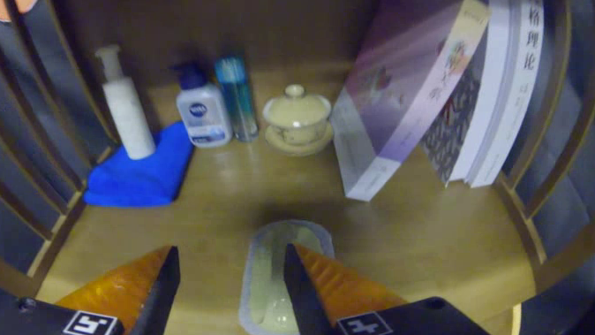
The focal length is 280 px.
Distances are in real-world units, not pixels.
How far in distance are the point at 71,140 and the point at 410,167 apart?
427mm

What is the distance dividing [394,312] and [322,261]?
0.06m

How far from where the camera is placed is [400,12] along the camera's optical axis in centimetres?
23.1

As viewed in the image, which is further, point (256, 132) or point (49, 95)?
point (256, 132)

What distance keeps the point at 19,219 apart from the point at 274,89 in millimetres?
369

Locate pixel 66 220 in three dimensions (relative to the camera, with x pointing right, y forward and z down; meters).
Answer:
(-0.271, 0.255, 0.086)

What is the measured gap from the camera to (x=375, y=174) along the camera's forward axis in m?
0.26

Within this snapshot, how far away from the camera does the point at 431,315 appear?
74 millimetres

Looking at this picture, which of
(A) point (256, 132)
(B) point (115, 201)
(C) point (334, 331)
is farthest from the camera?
(A) point (256, 132)

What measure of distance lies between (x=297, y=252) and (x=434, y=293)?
0.16 m

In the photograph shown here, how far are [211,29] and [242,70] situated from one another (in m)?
0.07

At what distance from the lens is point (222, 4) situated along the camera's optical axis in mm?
264

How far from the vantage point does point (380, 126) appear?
25.7cm

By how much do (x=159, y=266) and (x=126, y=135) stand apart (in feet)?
0.95

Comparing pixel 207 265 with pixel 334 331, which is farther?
pixel 207 265

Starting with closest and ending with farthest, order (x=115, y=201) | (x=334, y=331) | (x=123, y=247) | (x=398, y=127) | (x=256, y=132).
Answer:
(x=334, y=331) → (x=398, y=127) → (x=123, y=247) → (x=115, y=201) → (x=256, y=132)

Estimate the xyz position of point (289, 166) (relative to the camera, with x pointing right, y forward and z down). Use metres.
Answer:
(-0.010, 0.341, -0.001)

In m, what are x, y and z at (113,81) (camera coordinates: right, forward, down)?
(-0.224, 0.282, -0.119)

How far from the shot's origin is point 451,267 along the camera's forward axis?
21.8 centimetres

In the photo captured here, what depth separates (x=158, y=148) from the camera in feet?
1.18

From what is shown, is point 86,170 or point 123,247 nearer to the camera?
point 123,247

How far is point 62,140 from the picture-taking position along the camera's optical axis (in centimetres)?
26.4

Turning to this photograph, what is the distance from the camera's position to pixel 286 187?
0.32 metres
